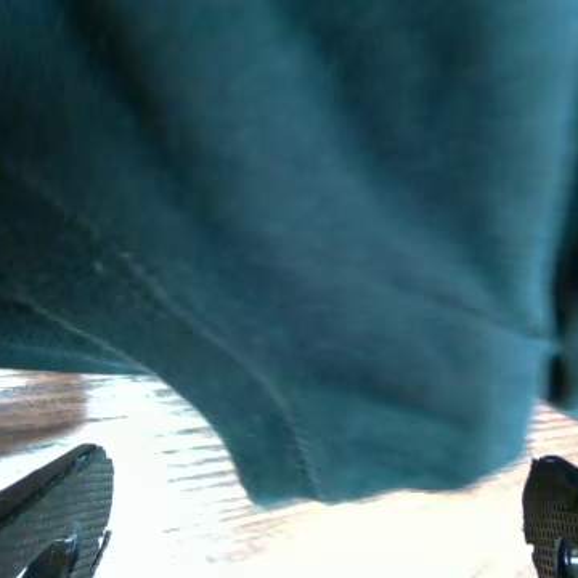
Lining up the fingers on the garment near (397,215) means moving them 1 centimetre right and 4 centimetres up.
